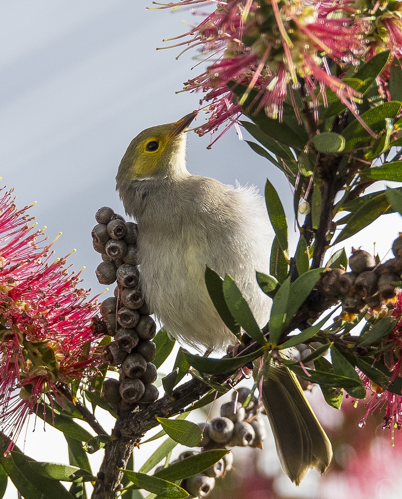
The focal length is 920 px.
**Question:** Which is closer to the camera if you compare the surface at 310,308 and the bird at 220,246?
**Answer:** The surface at 310,308

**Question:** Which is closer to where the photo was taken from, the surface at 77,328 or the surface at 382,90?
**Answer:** The surface at 382,90

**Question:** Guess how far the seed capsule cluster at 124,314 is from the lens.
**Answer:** 0.291m

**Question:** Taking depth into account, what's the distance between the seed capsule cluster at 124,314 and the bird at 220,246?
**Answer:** 0.062m

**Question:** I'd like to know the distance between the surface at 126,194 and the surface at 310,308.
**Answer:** 0.186m

